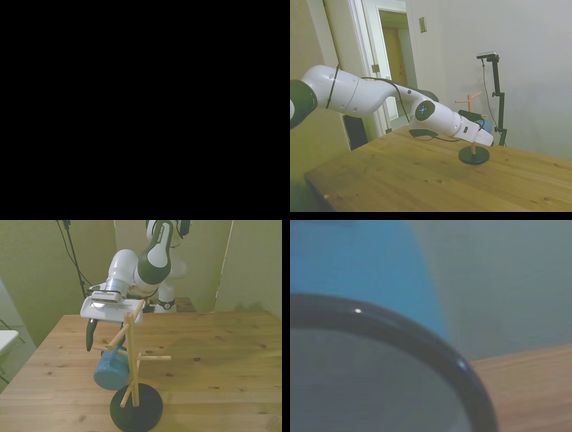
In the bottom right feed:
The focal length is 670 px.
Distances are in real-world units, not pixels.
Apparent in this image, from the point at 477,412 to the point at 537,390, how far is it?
0.268 m

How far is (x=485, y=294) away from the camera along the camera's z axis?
804 millimetres

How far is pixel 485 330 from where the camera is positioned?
83.8cm

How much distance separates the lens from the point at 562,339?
885mm

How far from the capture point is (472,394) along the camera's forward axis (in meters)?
0.151

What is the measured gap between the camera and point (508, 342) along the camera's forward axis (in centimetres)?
86.2

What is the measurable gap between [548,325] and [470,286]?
13.5 cm

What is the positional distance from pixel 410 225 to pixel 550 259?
18.6cm

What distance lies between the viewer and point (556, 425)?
15.47 inches

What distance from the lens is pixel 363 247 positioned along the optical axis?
16.1cm

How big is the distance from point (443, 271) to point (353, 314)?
636 millimetres

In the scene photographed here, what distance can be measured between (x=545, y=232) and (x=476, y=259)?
87 millimetres

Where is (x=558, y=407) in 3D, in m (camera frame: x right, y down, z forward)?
(0.076, 0.049, 0.405)

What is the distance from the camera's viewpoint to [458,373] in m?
0.147

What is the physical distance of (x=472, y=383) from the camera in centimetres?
14.9

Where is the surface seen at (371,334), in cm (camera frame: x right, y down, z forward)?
(-1.2, 0.2, 13.6)

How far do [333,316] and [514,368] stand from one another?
12.26 inches

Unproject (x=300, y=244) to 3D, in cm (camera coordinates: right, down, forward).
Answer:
(-3.0, -1.9, 15.4)
